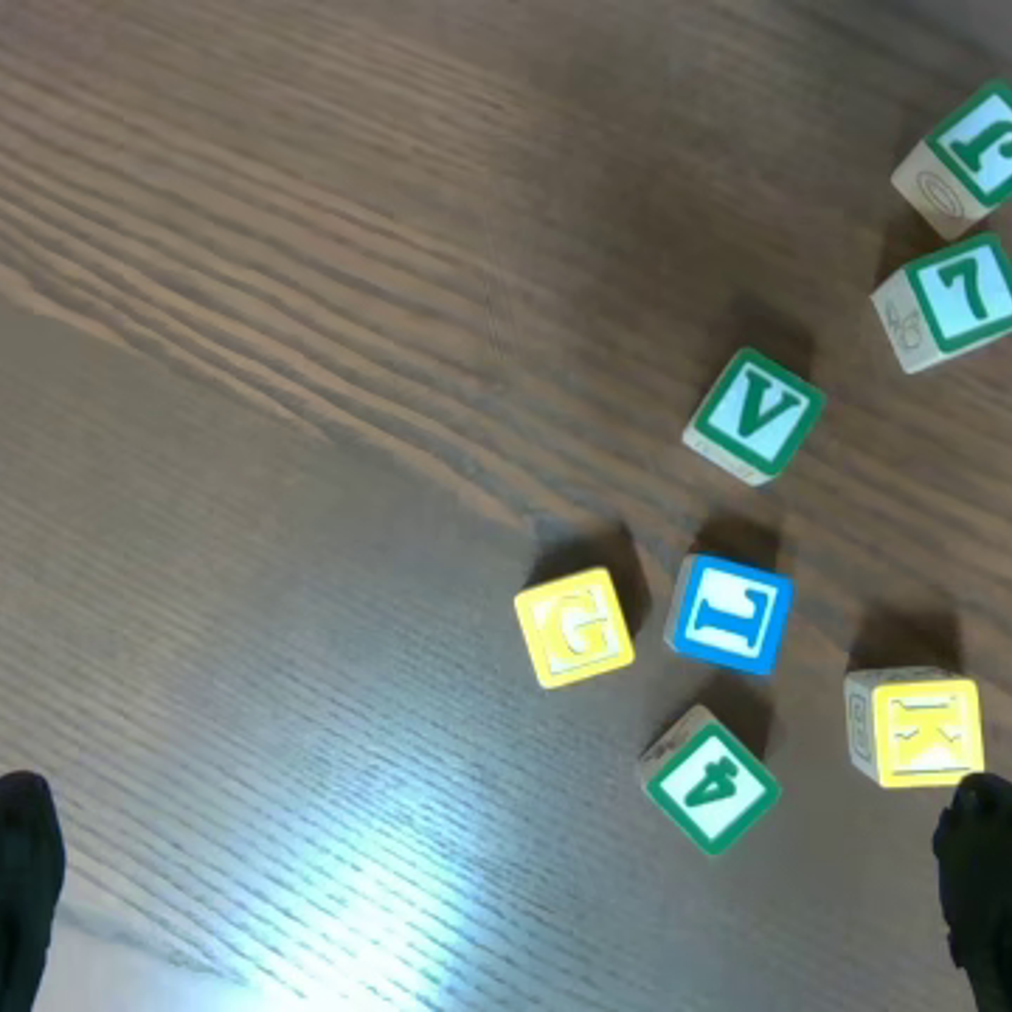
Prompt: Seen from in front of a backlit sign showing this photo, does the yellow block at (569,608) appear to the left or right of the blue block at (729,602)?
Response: Left

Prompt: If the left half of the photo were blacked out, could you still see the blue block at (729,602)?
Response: Yes

